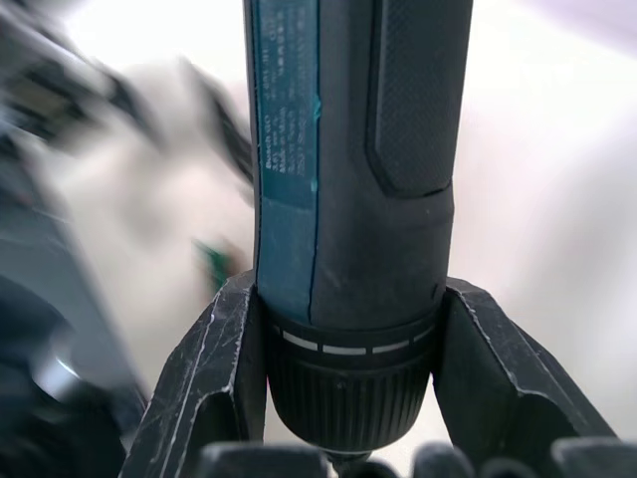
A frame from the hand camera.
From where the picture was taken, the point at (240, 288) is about 7.8cm away.
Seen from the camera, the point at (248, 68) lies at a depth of 6.4cm.
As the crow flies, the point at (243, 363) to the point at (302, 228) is 2.4cm.
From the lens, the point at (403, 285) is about 6.7cm away.
